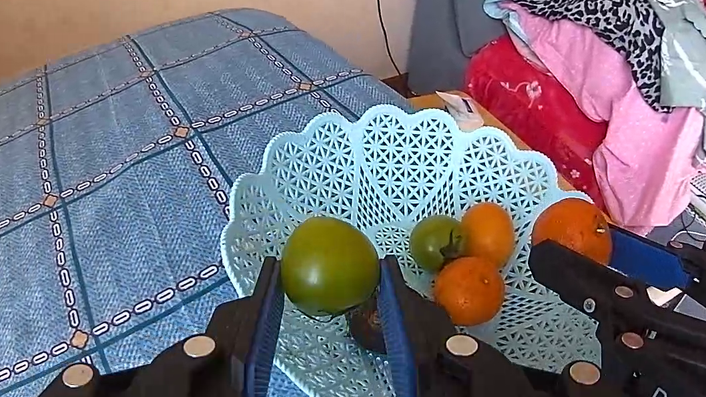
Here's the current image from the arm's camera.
**Should someone behind the camera, looking the same way, grab the orange fruit seen at (469, 287) with their left or right hand if they want to reach across their body?**
Left.

**Starting from the centre of the picture, which direction leads toward the orange fruit seen at (469, 287), right or left?**
Right.

